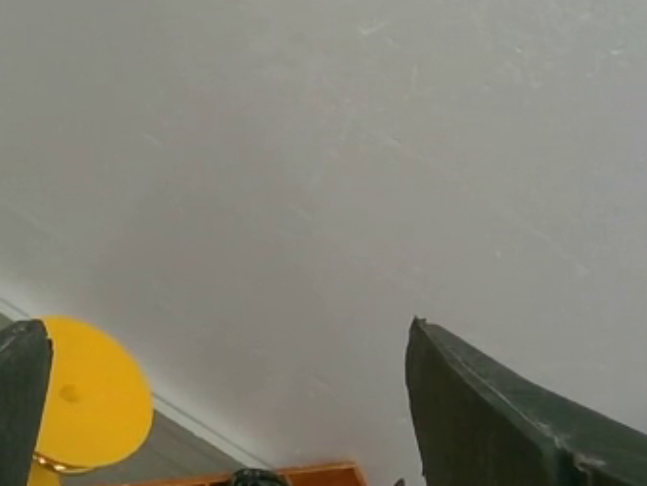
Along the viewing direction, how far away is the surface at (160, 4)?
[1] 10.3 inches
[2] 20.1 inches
[2] 20.1 inches
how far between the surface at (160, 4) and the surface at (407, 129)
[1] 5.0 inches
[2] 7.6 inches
[2] 7.6 inches
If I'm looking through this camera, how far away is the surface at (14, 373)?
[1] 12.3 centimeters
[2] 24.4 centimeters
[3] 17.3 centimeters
[1] 12.3 centimeters
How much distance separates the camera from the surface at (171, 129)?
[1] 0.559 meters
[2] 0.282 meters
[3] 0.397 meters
[1] 0.559 meters
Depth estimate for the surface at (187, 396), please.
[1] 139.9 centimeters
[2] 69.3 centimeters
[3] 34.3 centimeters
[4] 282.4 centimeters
[2] 69.3 centimeters
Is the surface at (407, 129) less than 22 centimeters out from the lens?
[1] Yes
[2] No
[2] No
